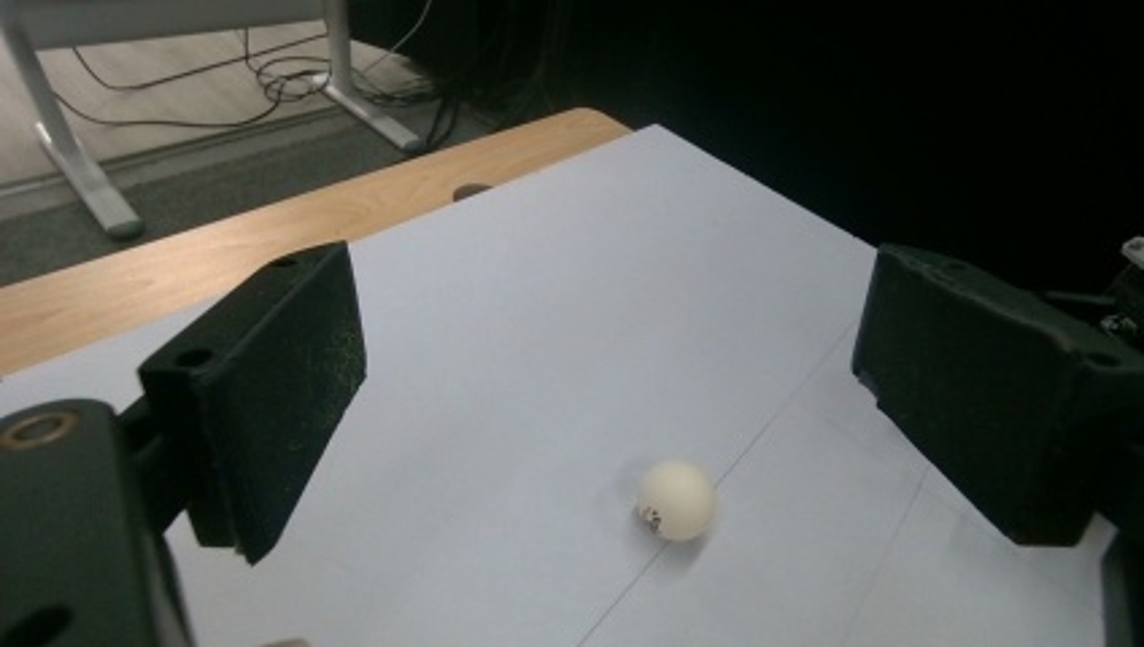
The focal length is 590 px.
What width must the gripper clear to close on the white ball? 3.9 centimetres
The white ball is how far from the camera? 28.9 centimetres
